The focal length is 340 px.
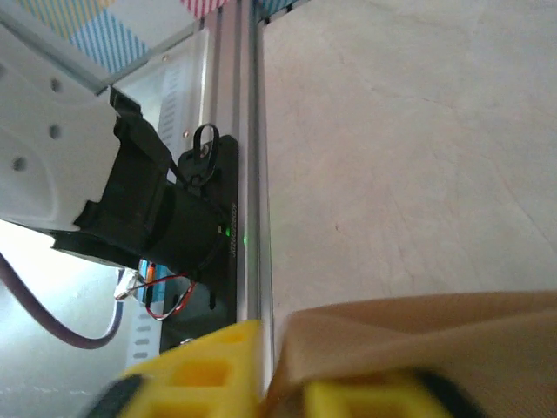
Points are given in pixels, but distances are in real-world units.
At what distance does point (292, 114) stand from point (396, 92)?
8.9 centimetres

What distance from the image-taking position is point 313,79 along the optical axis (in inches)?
12.05

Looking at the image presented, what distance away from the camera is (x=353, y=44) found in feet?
0.973

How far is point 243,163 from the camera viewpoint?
31.1cm

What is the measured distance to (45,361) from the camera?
1.166 ft

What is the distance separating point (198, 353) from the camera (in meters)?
0.071

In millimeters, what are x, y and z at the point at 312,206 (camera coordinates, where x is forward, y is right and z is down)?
(260, 28, -3)

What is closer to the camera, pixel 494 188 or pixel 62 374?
pixel 494 188

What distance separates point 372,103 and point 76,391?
36.9cm

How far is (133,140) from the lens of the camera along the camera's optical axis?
18.2 centimetres

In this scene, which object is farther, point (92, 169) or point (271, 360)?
point (271, 360)

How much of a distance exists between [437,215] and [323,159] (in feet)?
0.315

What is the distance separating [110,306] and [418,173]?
1.006ft

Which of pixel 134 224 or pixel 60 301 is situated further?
pixel 60 301

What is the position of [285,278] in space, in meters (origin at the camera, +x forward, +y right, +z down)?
(0.249, 0.008, 0.050)

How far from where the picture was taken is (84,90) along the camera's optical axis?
151 mm

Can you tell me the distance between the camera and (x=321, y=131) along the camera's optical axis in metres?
0.281

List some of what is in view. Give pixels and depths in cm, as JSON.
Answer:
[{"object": "silver metal rail", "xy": [244, 104], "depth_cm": 34.1}]
